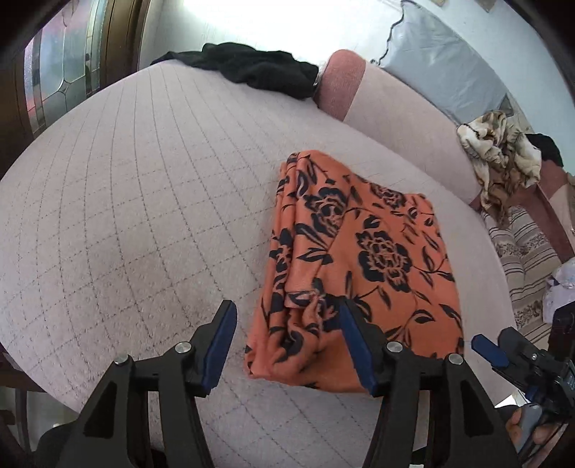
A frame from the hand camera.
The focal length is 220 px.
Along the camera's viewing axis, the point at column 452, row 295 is 8.0in out.
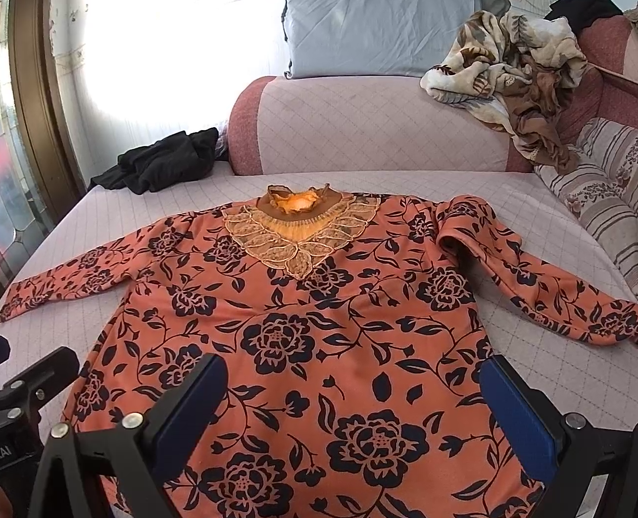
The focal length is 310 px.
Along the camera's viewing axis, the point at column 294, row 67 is 27.5in out.
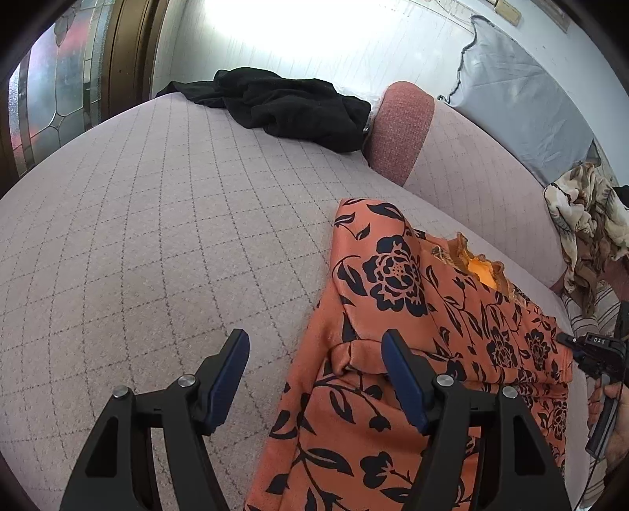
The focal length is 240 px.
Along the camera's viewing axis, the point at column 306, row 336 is 6.0in out.
